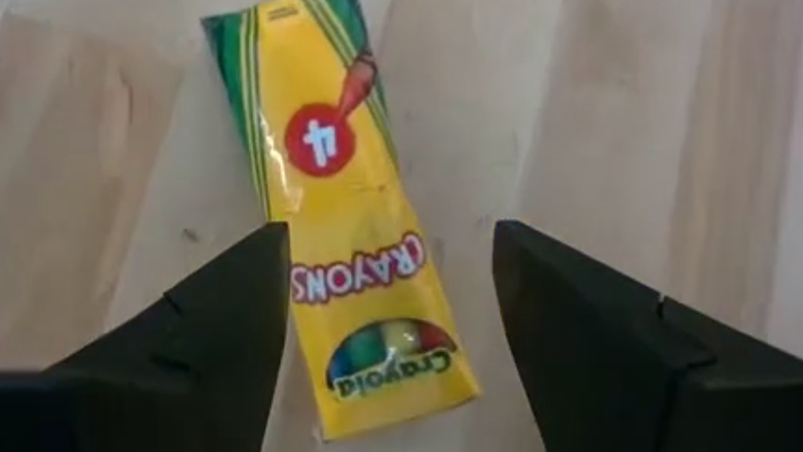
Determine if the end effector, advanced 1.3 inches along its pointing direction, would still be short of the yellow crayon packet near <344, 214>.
no

